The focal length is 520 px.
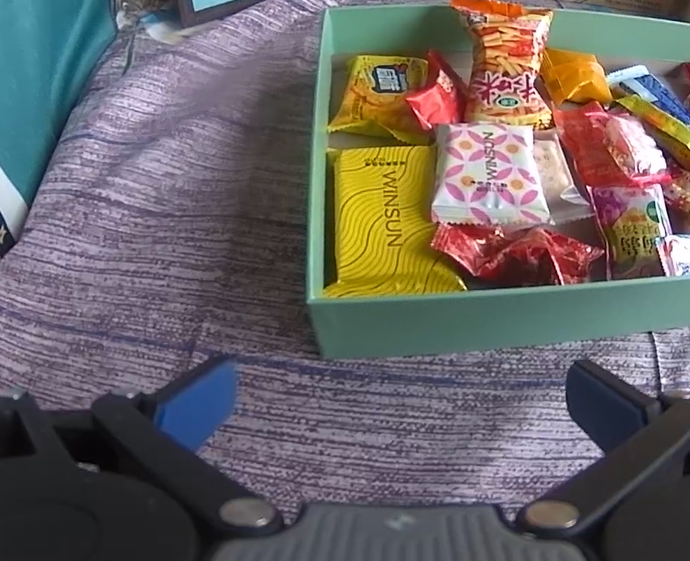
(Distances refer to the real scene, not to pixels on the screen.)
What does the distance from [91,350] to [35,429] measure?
0.673 feet

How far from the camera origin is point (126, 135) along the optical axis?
354 millimetres

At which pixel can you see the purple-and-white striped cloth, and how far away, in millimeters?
[170, 208], 314 millimeters

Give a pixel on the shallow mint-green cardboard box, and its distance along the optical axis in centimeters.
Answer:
[603,310], 21.6 centimeters

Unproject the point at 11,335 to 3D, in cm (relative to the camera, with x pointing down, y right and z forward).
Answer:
(3.7, -20.6, 27.0)

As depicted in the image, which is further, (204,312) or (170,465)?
(204,312)

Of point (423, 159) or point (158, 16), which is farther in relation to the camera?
point (158, 16)

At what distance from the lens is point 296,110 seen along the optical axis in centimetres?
34.9

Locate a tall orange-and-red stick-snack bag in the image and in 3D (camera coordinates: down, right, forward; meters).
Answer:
(505,69), at (-0.129, 0.097, 0.288)

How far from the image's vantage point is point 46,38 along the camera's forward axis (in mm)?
346

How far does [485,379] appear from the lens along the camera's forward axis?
0.789ft

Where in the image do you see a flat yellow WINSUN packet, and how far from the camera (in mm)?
(386,222), 265 mm

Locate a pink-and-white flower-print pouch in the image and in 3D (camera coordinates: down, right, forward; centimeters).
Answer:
[491,177], at (-5.4, 7.7, 26.3)

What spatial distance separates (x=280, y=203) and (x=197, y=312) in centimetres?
8.3

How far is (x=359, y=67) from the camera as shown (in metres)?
0.341

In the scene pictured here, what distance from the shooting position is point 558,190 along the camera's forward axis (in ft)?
0.882

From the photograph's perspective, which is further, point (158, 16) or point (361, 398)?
point (158, 16)

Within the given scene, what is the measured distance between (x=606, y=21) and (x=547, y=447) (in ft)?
1.024

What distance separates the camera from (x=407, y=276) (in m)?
0.247

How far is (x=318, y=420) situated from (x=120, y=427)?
0.523ft

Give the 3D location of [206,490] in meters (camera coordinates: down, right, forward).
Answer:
(0.030, -0.020, 0.069)

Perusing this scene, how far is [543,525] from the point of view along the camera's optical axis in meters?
0.059
